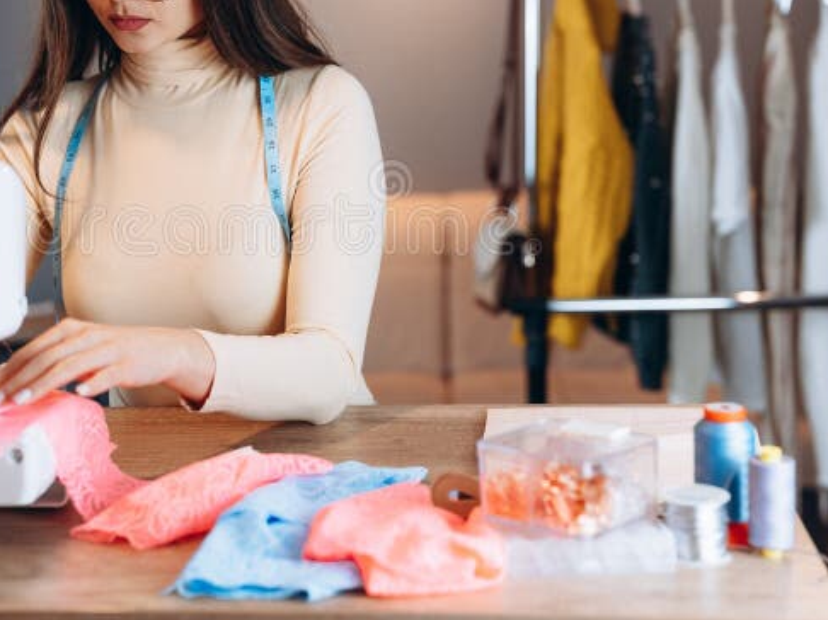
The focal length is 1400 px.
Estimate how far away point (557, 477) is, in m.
1.18
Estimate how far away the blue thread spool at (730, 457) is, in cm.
121.5
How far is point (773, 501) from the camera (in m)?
1.14
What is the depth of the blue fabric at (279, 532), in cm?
113.7
